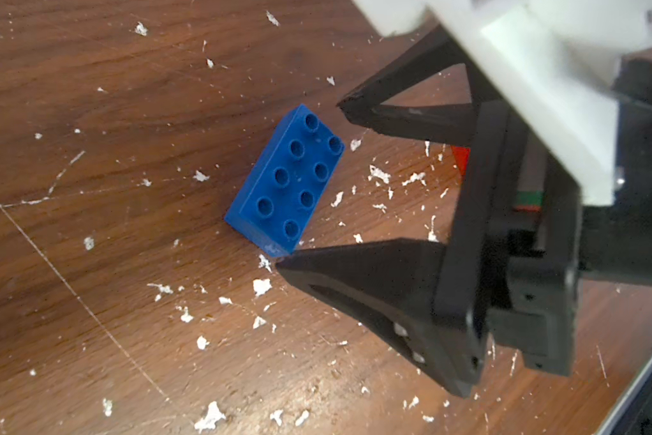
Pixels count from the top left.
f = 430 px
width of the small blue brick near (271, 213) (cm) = 3
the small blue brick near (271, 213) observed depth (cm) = 19
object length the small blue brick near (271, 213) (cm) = 6
